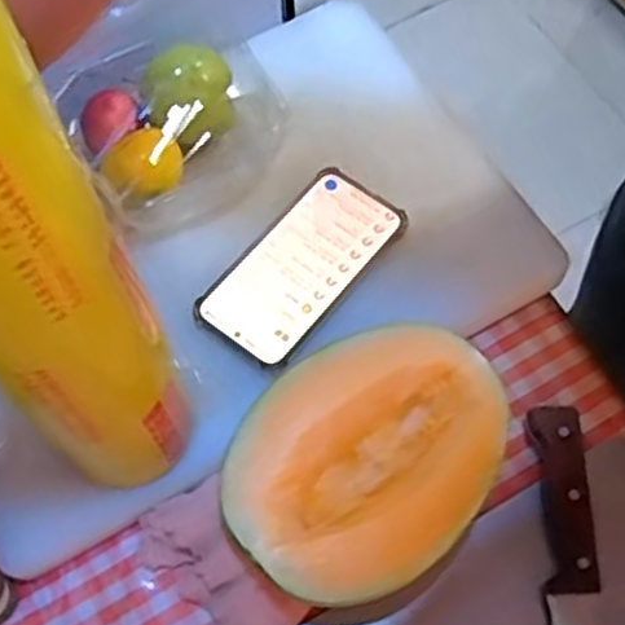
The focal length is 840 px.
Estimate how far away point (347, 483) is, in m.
0.491
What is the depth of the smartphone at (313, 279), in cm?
59.1
